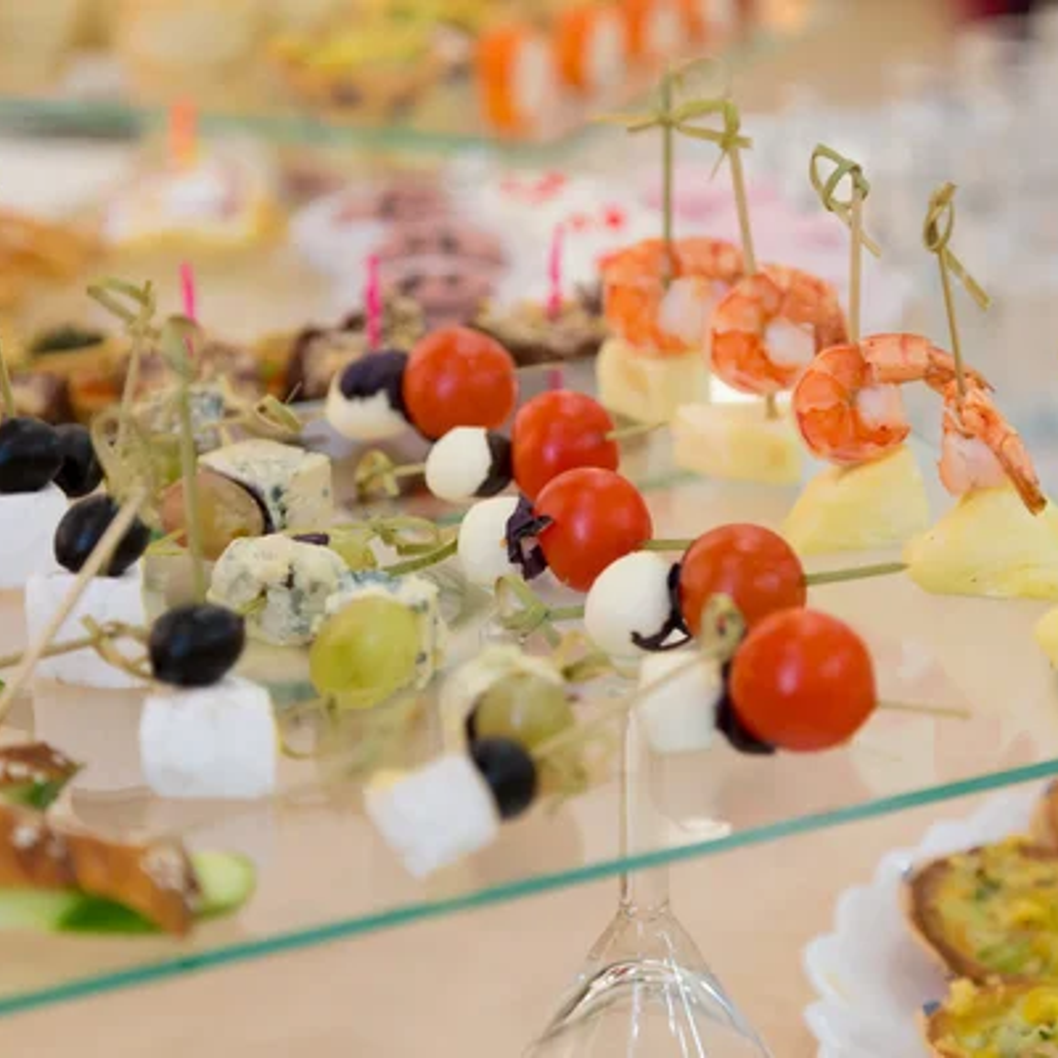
Judging by eye, the cucumber slice at [14, 908] is 54.8 cm from the camera.
Going straight from the cooked shrimp at [866, 395] to the cucumber slice at [14, 908] covers 23.2 cm.
The distance from the camera to the toasted bread slice at [70, 858] comes out to 55.0 cm.
